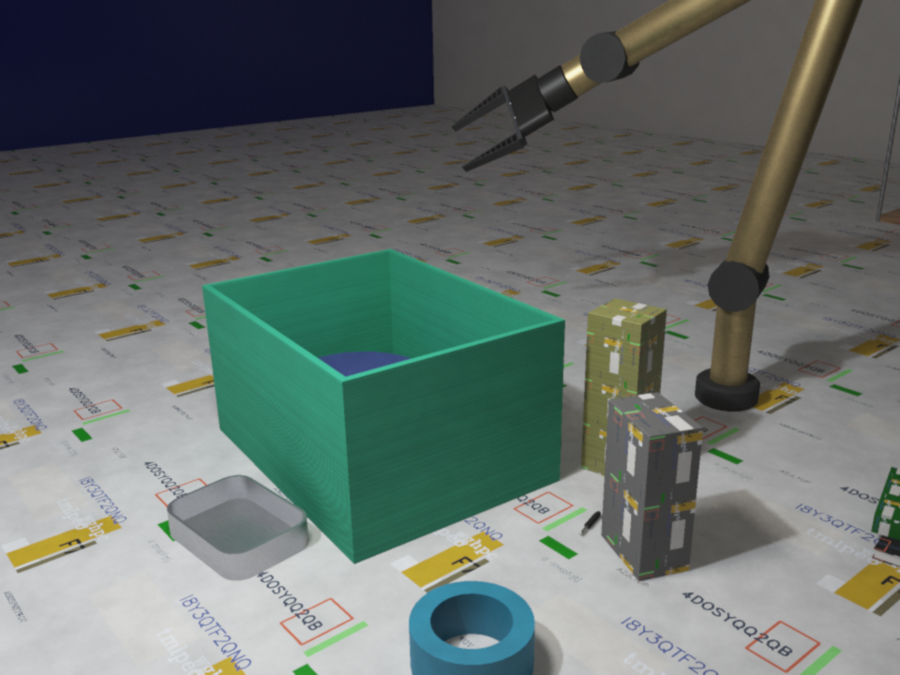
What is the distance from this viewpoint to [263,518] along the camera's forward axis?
1.042m

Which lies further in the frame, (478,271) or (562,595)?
(478,271)

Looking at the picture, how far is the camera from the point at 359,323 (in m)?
1.343

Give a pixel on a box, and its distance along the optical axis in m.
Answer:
(618, 367), 1.064 m

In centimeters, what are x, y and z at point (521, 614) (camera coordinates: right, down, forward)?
(6.6, 25.6, 80.5)

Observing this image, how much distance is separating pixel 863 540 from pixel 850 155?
104.76 inches

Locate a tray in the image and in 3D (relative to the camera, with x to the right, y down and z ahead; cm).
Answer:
[238, 527], at (-24.8, 22.3, 102.6)

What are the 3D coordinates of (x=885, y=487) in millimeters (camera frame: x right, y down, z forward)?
(511, 175, 1024)

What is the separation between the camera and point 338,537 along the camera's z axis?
0.979 metres

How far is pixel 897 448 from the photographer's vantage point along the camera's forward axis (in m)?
1.184

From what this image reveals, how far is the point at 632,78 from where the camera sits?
12.958 ft

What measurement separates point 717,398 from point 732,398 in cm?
2.1

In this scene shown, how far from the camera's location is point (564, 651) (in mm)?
828

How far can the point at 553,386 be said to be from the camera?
106.1 cm

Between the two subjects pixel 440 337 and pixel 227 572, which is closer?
pixel 227 572

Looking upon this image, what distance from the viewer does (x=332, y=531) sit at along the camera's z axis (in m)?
0.991

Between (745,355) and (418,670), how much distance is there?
2.414ft

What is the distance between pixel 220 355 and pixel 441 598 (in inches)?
20.47

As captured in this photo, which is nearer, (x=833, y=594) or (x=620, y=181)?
(x=833, y=594)
